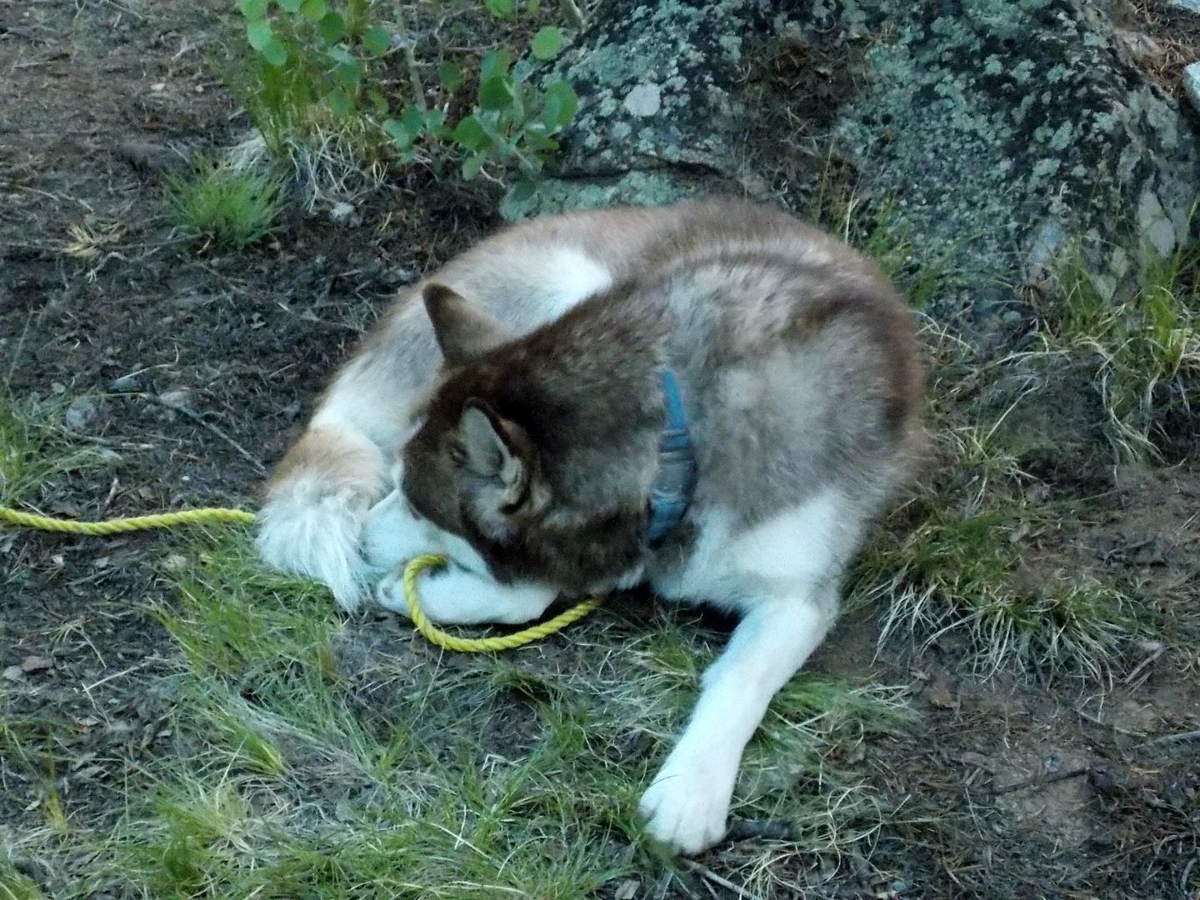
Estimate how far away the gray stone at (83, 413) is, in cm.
380.1
